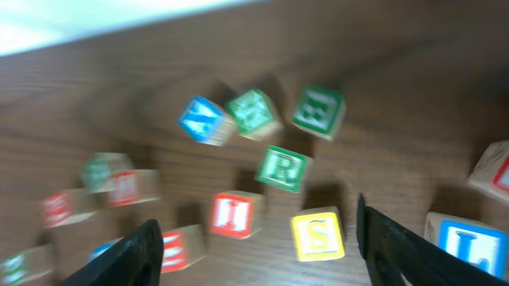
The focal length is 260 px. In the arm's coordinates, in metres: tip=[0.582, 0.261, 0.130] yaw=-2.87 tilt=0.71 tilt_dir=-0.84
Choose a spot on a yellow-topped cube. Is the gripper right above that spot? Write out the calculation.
Yellow-topped cube: at (315, 222)
Spot straight below the gripper: (299, 215)
Error right in the image ≈ 0.010 m
Error up in the image ≈ -0.005 m
Image right, in the arm's axes = (cos(yaw), sin(yaw)) = (cos(-2.87), sin(-2.87)) = (-0.963, -0.268)
Image up, in the arm's axes = (-sin(yaw), cos(yaw)) = (0.268, -0.963)
Move = error right * image right + error up * image up = 0.010 * (-0.963, -0.268) + (-0.005) * (0.268, -0.963) = (-0.011, 0.002) m
New position = tip + move = (0.582, 0.261) + (-0.011, 0.002) = (0.571, 0.263) m
Distance to move = sqrt((-0.011)^2 + 0.002^2) = 0.011 m
Lined up (within 0.02 m)? 0.011 < 0.02, so yes
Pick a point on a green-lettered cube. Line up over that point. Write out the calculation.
Green-lettered cube: at (281, 171)
Spot straight below the gripper: (299, 215)
Error right in the image ≈ -0.012 m
Error up in the image ≈ 0.031 m
Image right, in the arm's axes = (cos(yaw), sin(yaw)) = (cos(-2.87), sin(-2.87)) = (-0.963, -0.268)
Image up, in the arm's axes = (-sin(yaw), cos(yaw)) = (0.268, -0.963)
Move = error right * image right + error up * image up = -0.012 * (-0.963, -0.268) + 0.031 * (0.268, -0.963) = (0.020, -0.027) m
New position = tip + move = (0.582, 0.261) + (0.020, -0.027) = (0.602, 0.234) m
Distance to move = sqrt(0.020^2 + (-0.027)^2) = 0.034 m
Lined up before moving (within 0.02 m)? 0.034 >= 0.02, so no
